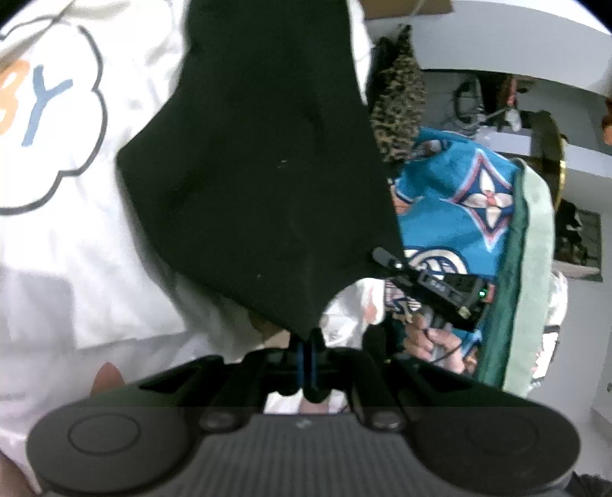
Between point <168, 398> and point <162, 56>, the more distant from the lens is point <162, 56>.
Between point <160, 70> and point <451, 217>, the more distant from the lens is point <451, 217>.
Between point <523, 181> and point <75, 294>, the more distant from the lens is point <523, 181>.
Point <382, 57> sits 41.1 cm from the camera.
The distance from point <162, 56> to point <75, 294> is 15.1 cm.
